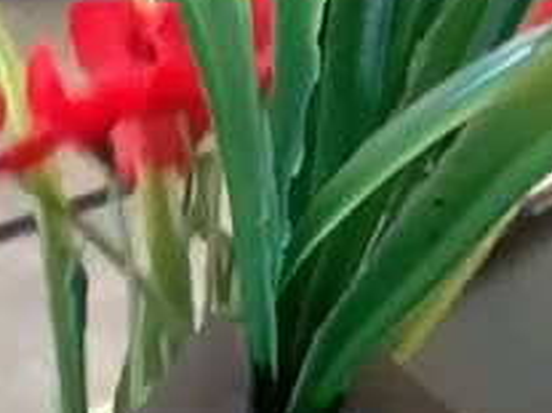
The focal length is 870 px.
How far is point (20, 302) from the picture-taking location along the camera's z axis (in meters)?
1.880

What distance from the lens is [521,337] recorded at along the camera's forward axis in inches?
22.26

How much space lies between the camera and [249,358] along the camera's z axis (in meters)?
0.092

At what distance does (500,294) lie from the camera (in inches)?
23.73

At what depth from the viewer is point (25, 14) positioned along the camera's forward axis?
3.184 m

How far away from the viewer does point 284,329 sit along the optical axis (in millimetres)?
99
